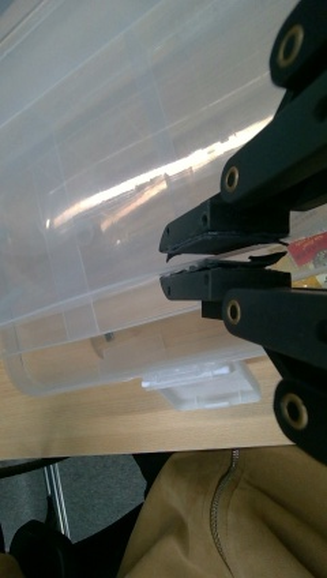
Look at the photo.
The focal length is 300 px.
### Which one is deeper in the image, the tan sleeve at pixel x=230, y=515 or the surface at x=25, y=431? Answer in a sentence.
As for the surface at x=25, y=431 and the tan sleeve at pixel x=230, y=515, the farther away is the surface at x=25, y=431.

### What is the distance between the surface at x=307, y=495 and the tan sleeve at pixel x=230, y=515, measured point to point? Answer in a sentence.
Measured in 3D, the distance from the surface at x=307, y=495 to the tan sleeve at pixel x=230, y=515 is 2.6 inches.

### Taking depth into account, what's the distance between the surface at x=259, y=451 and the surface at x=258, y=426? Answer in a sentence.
Measured point to point, the surface at x=259, y=451 and the surface at x=258, y=426 are 1.6 inches apart.

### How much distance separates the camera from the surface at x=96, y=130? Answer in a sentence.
The camera is separated from the surface at x=96, y=130 by 9.1 inches.

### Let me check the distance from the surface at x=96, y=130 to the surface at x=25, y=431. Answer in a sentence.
The real-world distance between the surface at x=96, y=130 and the surface at x=25, y=431 is approximately 15.2 inches.

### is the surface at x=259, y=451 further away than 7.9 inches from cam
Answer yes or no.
yes

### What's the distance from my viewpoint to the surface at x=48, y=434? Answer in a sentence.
The range from the camera to the surface at x=48, y=434 is 15.0 inches.

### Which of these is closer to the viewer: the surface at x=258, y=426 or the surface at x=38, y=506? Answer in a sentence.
Checking the surface at x=258, y=426 against the surface at x=38, y=506, the one with less depth is the surface at x=258, y=426.

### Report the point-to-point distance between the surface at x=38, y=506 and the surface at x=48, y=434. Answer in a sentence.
From the surface at x=38, y=506 to the surface at x=48, y=434 it is 47.5 inches.

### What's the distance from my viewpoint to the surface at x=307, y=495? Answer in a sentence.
By my estimate, the surface at x=307, y=495 is 9.5 inches from the camera.

